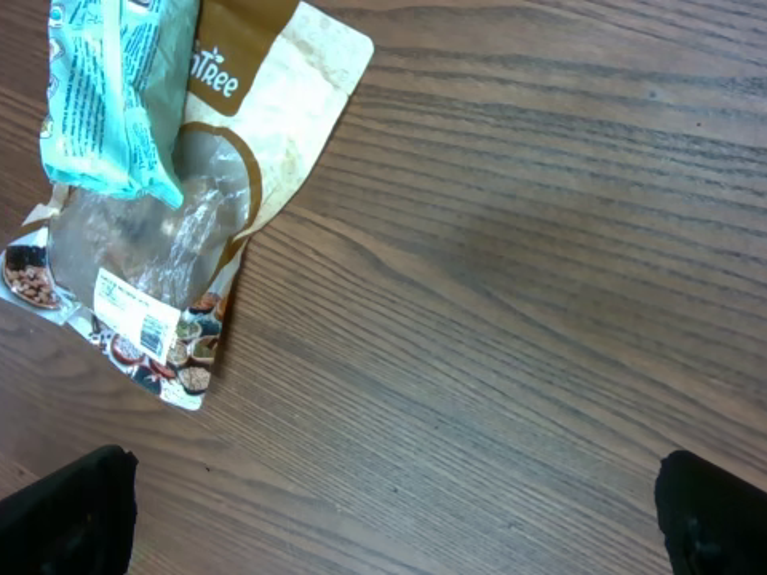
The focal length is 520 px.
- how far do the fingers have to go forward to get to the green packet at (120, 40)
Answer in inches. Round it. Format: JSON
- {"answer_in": 8}
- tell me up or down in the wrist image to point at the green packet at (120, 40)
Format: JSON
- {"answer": "up"}
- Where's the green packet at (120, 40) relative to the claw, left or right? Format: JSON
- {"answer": "left"}
